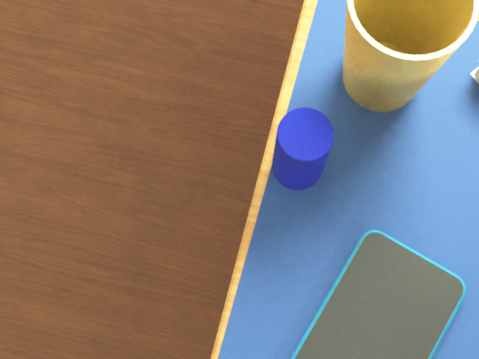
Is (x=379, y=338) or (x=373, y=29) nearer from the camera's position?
(x=379, y=338)

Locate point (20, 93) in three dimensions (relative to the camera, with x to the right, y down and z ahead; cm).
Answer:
(-32.8, -13.0, 137.6)

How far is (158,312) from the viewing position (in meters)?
1.291

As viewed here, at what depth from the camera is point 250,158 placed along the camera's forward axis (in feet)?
4.439

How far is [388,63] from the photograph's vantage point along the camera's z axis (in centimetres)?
51.7

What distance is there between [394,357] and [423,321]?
0.097 ft

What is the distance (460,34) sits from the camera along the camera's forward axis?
52.1 cm

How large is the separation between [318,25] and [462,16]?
5.02 inches

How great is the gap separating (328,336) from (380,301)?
0.130ft

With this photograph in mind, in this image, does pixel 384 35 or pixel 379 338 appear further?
pixel 384 35

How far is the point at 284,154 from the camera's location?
0.542 metres

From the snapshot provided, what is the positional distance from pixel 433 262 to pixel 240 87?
832 mm

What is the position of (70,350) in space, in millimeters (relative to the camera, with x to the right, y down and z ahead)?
(-235, 238, 1275)

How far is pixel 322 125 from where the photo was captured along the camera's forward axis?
0.543m

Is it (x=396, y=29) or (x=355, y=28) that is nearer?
(x=355, y=28)

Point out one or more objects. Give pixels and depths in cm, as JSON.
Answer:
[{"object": "cylinder", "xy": [301, 148], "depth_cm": 53.9}]

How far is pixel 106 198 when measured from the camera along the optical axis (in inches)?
52.52

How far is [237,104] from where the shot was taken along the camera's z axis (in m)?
1.375
